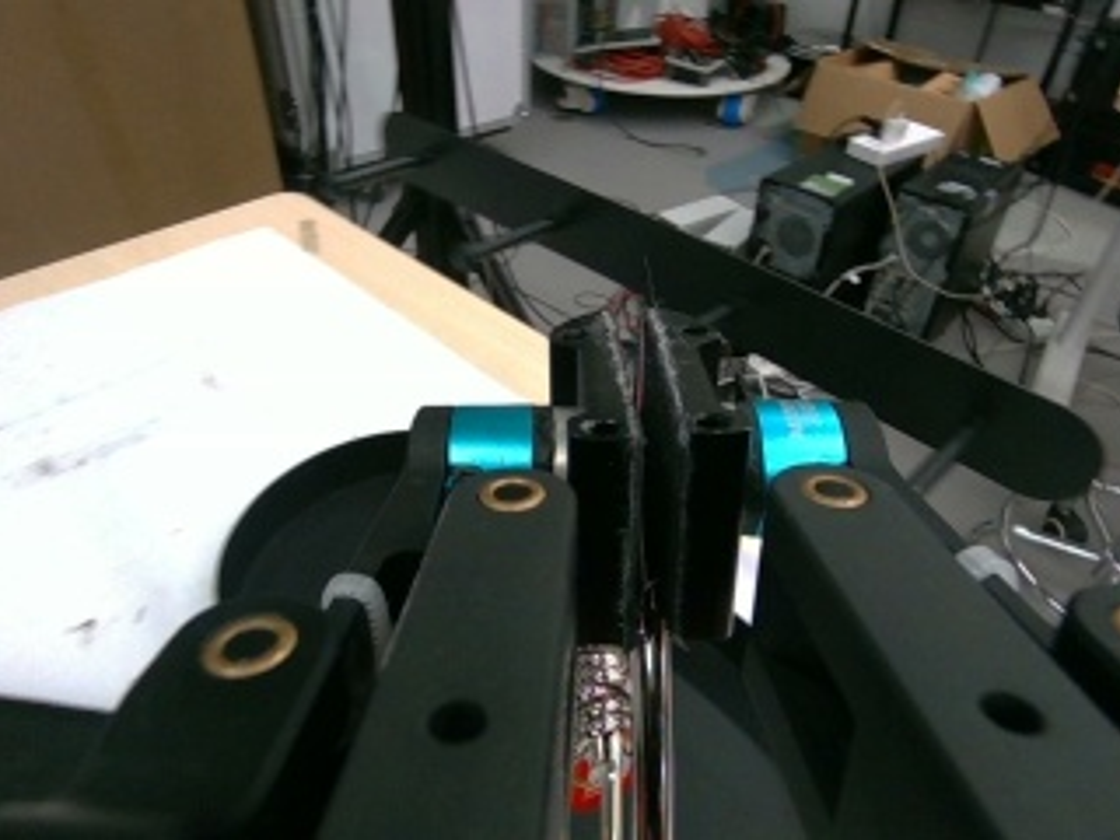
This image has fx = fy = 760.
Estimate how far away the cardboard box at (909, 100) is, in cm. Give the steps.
Actual span ≈ 72.4 cm
Edge pixels: (809, 85), (1051, 122)
Span in the image = √((1051 - 809)² + (122 - 85)²) = 245 px
Depth = focal length × actual span / span in the image = 760 × 72.4 / 245 = 224.6 cm
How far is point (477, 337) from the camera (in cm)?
52.5
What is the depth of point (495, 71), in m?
2.211
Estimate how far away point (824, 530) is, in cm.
6.8
